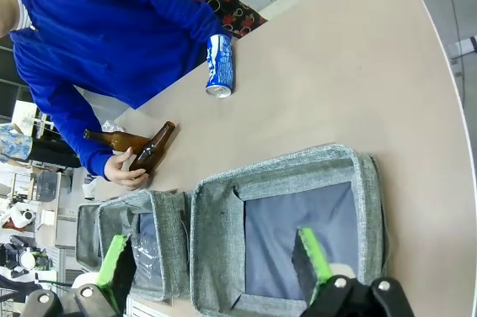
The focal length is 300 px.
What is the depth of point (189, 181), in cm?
66.4
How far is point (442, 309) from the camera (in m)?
0.233
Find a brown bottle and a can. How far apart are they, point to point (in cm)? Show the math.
Brown bottle: at (148, 158), depth ~ 77.2 cm
Can: at (219, 87), depth ~ 58.6 cm
Gap across the image ~ 22.8 cm
Depth gap = 77.2 - 58.6 = 18.6 cm
Distance = sqrt(gap across the image**2 + depth gap**2) = sqrt(22.8**2 + 18.6**2) = 29.4 cm
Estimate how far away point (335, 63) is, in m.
0.420
